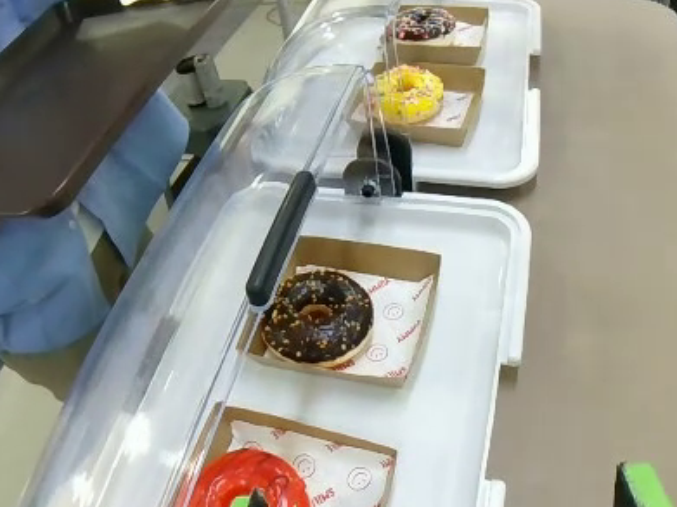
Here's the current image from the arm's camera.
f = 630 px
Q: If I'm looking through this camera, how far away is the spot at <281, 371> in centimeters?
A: 49.3 cm
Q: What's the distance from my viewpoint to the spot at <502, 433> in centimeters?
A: 45.8 cm
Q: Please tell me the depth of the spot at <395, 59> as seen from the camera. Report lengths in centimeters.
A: 85.0 cm
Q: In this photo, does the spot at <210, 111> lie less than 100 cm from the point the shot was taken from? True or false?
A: false
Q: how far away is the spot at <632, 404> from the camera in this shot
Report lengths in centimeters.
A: 47.3 cm
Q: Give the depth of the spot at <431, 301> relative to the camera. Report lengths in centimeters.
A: 52.6 cm
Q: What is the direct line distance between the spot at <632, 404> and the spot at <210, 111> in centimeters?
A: 156.3 cm
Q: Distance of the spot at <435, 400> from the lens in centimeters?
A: 47.4 cm
